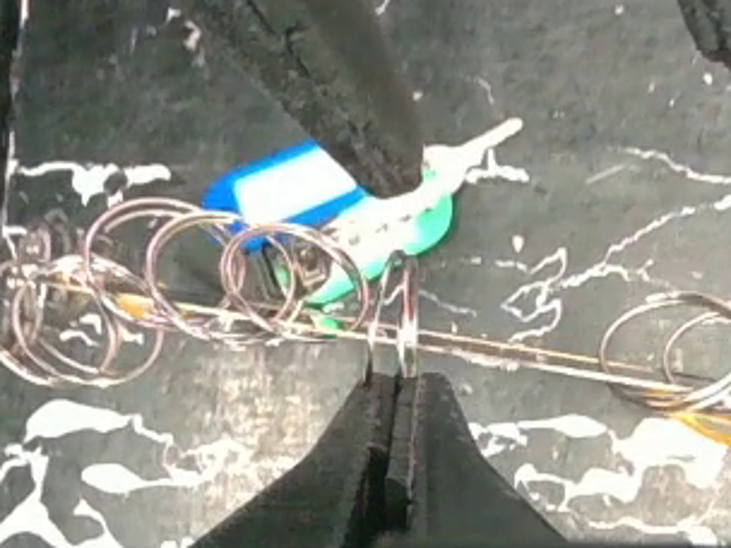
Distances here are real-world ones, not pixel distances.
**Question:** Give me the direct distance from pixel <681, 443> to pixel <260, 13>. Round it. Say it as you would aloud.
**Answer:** eight inches

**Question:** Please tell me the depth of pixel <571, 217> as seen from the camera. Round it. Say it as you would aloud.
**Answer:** eleven inches

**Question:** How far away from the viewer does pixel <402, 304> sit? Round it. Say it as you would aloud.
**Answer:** eleven inches

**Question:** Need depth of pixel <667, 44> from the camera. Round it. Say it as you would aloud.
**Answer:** eleven inches

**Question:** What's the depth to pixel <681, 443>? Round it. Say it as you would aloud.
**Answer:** ten inches

